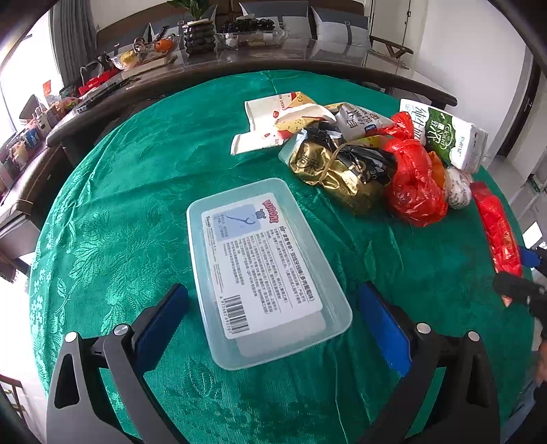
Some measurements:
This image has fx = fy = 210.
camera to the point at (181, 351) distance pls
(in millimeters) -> The depth is 93 millimeters.
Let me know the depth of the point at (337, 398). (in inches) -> Approximately 3.1 inches.
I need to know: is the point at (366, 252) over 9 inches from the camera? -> no
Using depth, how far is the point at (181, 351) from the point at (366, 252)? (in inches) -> Estimated: 5.0 inches.
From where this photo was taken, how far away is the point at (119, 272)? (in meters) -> The depth is 0.118 meters.
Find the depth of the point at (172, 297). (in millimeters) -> The point at (172, 297) sits about 93 millimeters away.
